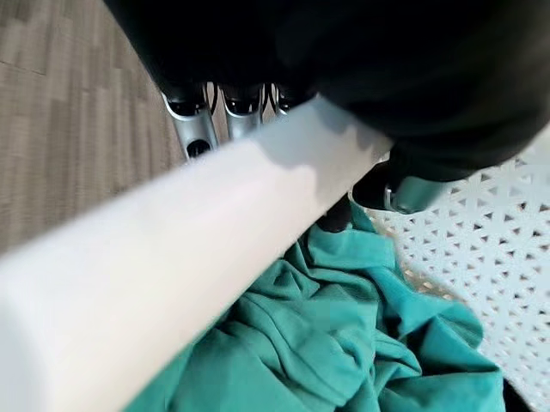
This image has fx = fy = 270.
**Question:** Which one is more in the foreground, the spot at pixel <192, 97> or the spot at pixel <524, 172>?
**Answer:** spot at pixel <192, 97>

**Question:** How far apart are the spot at pixel <192, 97> and the spot at pixel <475, 280> in real space, point to point (cm)?
**Answer:** 22.9

**Question:** Is the spot at pixel <475, 280> less than 46 centimetres away from where the picture was taken?
**Answer:** Yes.

**Question:** What's the camera's distance to the spot at pixel <499, 281> (cm)?
**Answer:** 19.2

